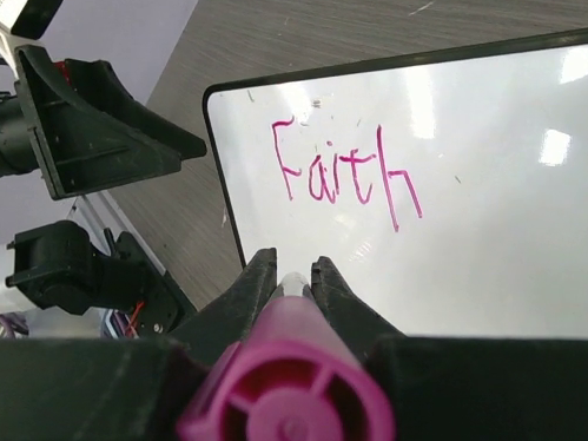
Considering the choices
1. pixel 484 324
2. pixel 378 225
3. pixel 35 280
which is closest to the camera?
pixel 484 324

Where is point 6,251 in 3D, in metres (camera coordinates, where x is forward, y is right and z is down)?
(0.488, -0.302, 0.033)

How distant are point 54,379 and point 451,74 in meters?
0.204

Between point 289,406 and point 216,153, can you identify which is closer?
point 289,406

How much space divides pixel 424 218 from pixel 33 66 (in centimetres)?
26.2

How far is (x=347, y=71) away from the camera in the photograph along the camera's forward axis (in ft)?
0.796

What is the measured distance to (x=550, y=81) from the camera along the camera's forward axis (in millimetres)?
174

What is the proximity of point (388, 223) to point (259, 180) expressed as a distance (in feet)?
0.356

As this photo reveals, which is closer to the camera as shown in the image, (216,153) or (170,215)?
(216,153)

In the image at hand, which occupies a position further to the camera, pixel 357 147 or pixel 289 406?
pixel 357 147

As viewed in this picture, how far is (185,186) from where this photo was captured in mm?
594

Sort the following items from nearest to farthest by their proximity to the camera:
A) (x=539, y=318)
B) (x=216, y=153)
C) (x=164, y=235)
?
(x=539, y=318) → (x=216, y=153) → (x=164, y=235)

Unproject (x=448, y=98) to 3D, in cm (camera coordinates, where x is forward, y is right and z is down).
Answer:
(20.7, 7.0, -5.6)

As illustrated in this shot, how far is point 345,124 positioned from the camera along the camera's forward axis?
0.844ft

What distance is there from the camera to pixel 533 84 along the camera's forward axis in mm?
179

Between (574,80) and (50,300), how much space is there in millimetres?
496

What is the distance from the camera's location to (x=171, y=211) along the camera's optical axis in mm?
601

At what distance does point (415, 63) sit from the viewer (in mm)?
212

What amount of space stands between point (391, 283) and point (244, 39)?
1.424ft

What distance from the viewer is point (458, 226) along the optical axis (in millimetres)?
229

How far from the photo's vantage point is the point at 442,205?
0.232 meters

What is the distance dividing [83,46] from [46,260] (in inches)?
14.44

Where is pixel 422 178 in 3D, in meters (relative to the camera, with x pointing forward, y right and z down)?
(0.234, 0.066, -0.021)
